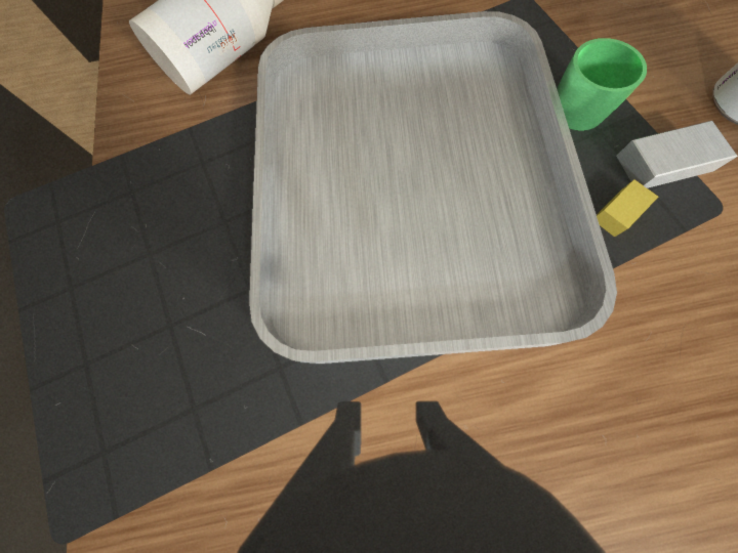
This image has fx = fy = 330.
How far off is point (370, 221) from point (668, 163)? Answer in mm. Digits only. 203
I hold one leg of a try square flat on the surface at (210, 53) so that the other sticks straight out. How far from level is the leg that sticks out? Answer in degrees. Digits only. 4
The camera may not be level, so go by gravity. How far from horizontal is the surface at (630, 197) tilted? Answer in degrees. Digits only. 0
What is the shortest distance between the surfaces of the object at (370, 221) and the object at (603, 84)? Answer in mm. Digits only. 5
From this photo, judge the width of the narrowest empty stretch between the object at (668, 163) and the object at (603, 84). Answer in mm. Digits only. 26
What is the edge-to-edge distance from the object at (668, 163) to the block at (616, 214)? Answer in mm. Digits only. 6
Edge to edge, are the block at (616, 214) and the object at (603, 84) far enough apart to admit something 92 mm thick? no
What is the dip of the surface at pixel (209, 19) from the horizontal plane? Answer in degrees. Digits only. 51
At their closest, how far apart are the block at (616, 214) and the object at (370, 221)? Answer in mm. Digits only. 14
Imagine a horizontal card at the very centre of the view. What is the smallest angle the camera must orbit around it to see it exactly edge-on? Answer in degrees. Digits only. 73
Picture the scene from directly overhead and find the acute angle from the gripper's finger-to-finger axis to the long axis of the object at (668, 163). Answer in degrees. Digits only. 14
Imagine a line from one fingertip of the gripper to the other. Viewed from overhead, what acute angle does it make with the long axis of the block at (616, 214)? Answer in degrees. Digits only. 42
